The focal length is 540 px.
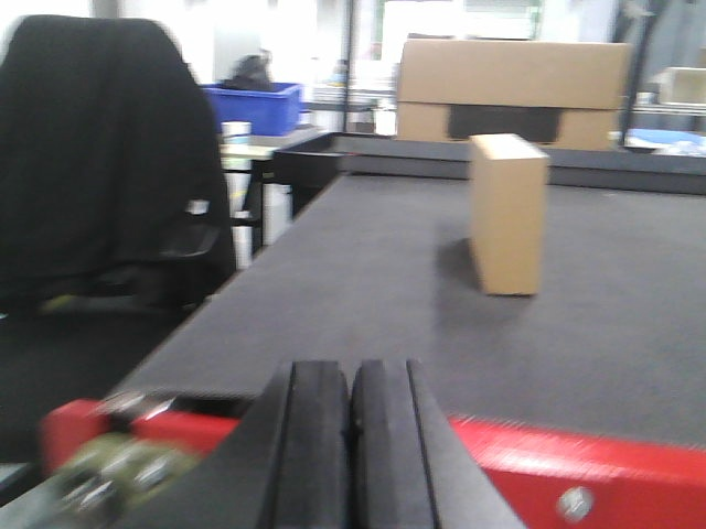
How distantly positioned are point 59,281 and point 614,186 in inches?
46.42

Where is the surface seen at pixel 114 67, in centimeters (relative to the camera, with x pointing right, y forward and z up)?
(-48.4, 115.5, 37.0)

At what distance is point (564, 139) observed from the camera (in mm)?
1181

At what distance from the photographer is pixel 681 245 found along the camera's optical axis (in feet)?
2.630

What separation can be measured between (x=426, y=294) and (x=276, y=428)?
518mm

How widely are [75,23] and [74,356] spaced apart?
685mm

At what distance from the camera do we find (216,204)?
131.2 centimetres

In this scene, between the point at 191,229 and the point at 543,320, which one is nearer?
the point at 543,320

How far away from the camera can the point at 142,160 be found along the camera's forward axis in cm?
119.3

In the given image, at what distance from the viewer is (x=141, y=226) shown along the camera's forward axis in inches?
46.81

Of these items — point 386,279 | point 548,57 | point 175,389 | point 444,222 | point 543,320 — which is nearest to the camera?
point 175,389

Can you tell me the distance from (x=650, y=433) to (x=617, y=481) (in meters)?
0.105

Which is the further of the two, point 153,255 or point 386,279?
point 153,255

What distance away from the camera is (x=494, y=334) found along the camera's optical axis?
0.507 meters

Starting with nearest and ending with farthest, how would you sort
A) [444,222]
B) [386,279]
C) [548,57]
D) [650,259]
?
1. [386,279]
2. [650,259]
3. [444,222]
4. [548,57]

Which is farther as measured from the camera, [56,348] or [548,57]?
[548,57]

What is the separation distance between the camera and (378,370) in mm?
106

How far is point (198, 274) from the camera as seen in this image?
124.2cm

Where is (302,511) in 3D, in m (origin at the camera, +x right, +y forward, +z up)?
(-0.005, 0.071, -0.034)

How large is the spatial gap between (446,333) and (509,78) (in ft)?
2.666

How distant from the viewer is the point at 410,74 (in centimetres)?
117.0

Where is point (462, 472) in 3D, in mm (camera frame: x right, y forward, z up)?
(16, 77, -32)

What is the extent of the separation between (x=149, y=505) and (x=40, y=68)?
1273 mm
